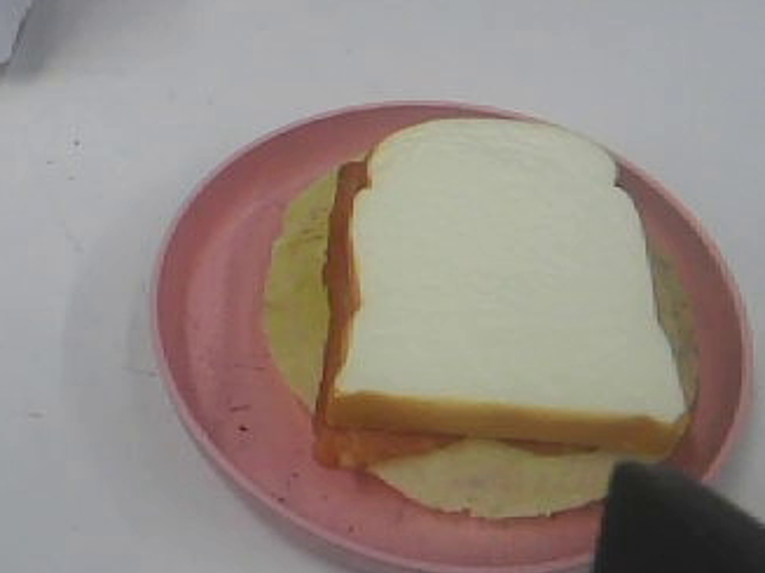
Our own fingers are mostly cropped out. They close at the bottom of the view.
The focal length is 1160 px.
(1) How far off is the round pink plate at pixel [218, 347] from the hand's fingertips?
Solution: Approximately 12.1 inches.
